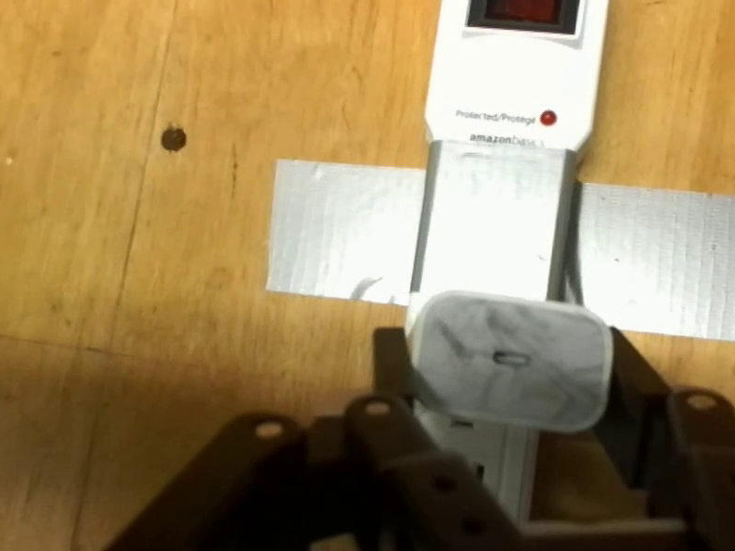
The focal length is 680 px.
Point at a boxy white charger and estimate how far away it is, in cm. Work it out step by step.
Position in the image: (509, 383)
Edges: (410, 349), (610, 373)
Span in pixels = √((610 - 410)² + (373 - 349)²) = 201 px
Physical span ≈ 4.5 cm
Distance = focal length · physical span / span in pixels = 680 · 4.5 / 201 = 15.2 cm
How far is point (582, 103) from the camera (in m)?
0.204
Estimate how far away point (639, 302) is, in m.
0.220
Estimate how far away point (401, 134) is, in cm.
24.0
